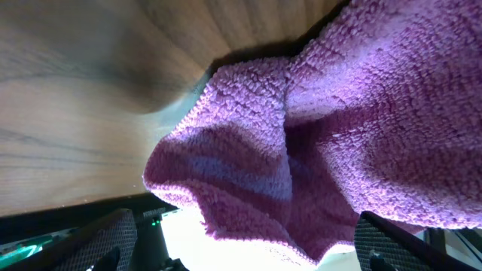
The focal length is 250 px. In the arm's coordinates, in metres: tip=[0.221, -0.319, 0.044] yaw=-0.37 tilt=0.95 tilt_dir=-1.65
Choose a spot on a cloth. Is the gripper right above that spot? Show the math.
Cloth: at (328, 134)
Spot straight below the gripper: (223, 176)
Error right in the picture ~ 0.051 m
Error up in the picture ~ -0.009 m (measured parallel to the ground, though from here the point appears above the landing spot)
Picture right, in the arm's axes = (cos(yaw), sin(yaw)) = (cos(-0.37), sin(-0.37)) = (0.932, -0.362)
Picture up, in the arm's axes = (-sin(yaw), cos(yaw)) = (0.362, 0.932)
Move = error right * picture right + error up * picture up = 0.051 * (0.932, -0.362) + (-0.009) * (0.362, 0.932) = (0.044, -0.027) m
Target = tip + move = (0.221, -0.319) + (0.044, -0.027) = (0.265, -0.346) m
Length of the move = sqrt(0.044**2 + (-0.027)**2) = 0.052 m
Lined up (within 0.02 m)? 0.052 >= 0.02, so no
